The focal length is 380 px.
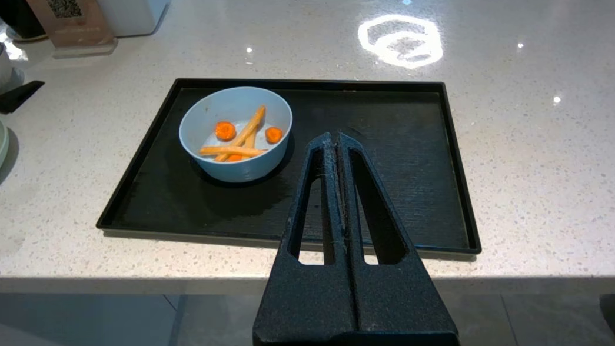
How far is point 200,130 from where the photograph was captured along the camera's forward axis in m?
0.43

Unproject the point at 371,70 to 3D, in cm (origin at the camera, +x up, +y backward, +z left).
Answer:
(14.8, -55.1, -9.2)

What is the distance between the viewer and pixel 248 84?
1.676 ft

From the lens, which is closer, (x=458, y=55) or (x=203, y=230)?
(x=203, y=230)

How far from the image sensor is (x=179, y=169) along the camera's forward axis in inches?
16.82

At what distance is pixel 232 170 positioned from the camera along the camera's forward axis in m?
0.38

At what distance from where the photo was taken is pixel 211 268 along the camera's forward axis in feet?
1.16

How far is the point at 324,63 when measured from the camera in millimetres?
568

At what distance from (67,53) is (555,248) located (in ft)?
2.36

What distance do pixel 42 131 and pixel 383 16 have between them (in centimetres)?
55.2

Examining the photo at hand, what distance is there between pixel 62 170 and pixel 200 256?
8.61 inches

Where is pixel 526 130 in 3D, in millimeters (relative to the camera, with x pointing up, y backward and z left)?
(51, -462, -264)

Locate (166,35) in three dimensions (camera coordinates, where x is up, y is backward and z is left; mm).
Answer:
(233, -637, 238)

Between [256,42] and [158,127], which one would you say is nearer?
[158,127]

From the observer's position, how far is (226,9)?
693 mm

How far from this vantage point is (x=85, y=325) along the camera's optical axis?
0.66 m

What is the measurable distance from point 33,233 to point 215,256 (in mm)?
197

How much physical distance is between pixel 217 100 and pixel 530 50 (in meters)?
0.47

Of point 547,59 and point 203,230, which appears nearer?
point 203,230

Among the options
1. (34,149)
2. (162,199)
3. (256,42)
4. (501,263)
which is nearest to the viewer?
(501,263)

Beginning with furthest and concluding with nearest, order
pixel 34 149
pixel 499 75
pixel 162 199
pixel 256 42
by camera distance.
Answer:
1. pixel 256 42
2. pixel 499 75
3. pixel 34 149
4. pixel 162 199

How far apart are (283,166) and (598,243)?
12.39 inches

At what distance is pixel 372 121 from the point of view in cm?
47.0
